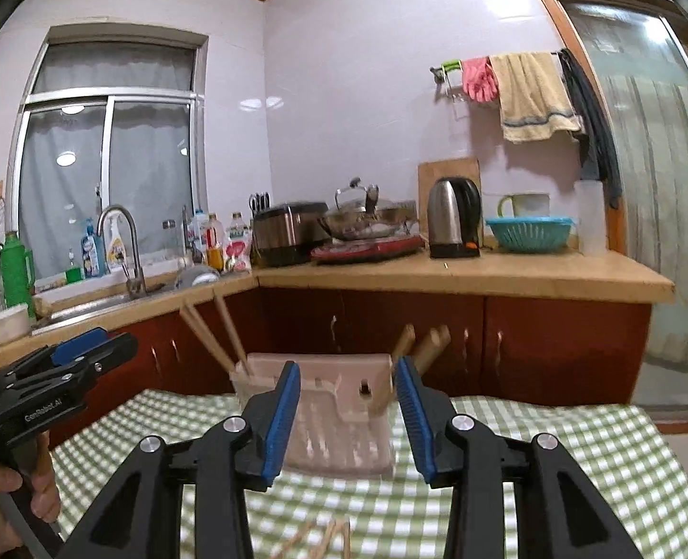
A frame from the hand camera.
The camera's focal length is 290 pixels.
**Question:** which is deeper the spot at pixel <210, 78> or the spot at pixel <272, 311>
(1) the spot at pixel <272, 311>
(2) the spot at pixel <210, 78>
**Answer:** 2

**Question:** Depth check: which is nearer the camera, the spot at pixel <132, 116> or the spot at pixel <277, 89>?
(1) the spot at pixel <277, 89>
(2) the spot at pixel <132, 116>
**Answer:** 2

**Question:** camera to the spot at pixel <265, 246> distance pls
(1) 1.08 meters
(2) 0.50 meters
**Answer:** 1

**Question:** So how far away from us is the spot at pixel <160, 144> in this picture?
(1) 1.31 meters
(2) 2.83 meters
(3) 0.28 meters
(4) 0.61 meters
**Answer:** 1

**Question:** Depth reading at the spot at pixel <227, 211>?
(1) 0.94 meters
(2) 1.48 meters
**Answer:** 2

